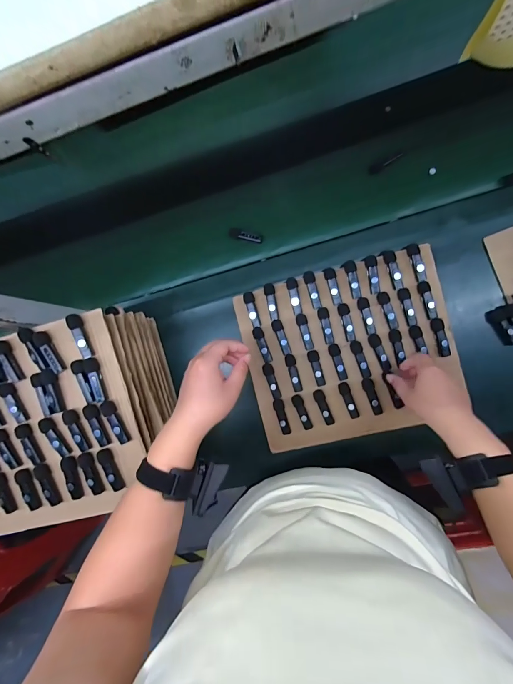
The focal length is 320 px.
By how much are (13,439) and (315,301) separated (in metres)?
0.53

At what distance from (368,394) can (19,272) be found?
2.494 feet

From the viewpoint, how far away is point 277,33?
195 millimetres

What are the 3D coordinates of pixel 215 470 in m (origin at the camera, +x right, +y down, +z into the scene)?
(-0.051, 0.161, 0.400)

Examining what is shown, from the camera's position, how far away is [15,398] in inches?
19.03

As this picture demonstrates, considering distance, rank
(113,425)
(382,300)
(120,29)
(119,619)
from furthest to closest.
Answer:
1. (382,300)
2. (113,425)
3. (119,619)
4. (120,29)

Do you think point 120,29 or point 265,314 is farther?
point 265,314

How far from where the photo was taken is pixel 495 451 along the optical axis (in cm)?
37.7

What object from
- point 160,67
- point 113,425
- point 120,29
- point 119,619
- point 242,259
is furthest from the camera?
point 242,259

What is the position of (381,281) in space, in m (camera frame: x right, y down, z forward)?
(0.213, -0.103, 0.548)

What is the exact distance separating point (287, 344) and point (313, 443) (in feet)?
0.60

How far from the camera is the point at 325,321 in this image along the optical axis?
55.9 cm

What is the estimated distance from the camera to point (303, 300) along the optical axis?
1.848ft

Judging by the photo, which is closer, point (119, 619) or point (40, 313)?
point (119, 619)

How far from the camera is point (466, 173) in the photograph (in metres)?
0.56

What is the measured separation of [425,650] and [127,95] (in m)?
0.38

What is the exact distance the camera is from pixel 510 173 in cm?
54.9

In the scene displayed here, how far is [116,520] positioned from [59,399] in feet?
0.72

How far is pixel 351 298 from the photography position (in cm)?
55.3

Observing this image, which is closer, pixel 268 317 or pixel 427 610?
pixel 427 610

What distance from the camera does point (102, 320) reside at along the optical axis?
46.3 cm

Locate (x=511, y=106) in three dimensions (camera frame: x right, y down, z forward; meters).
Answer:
(0.437, -0.405, 0.551)
